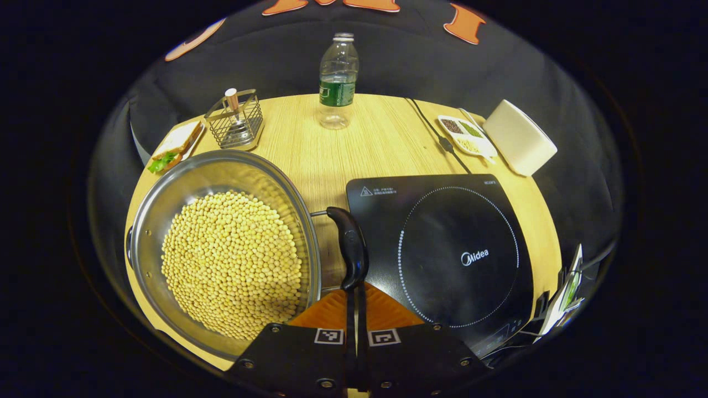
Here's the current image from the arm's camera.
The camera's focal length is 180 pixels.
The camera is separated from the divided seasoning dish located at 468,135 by 328 mm.
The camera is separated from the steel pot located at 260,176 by 166 mm.
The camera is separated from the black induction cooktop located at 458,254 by 153 mm.
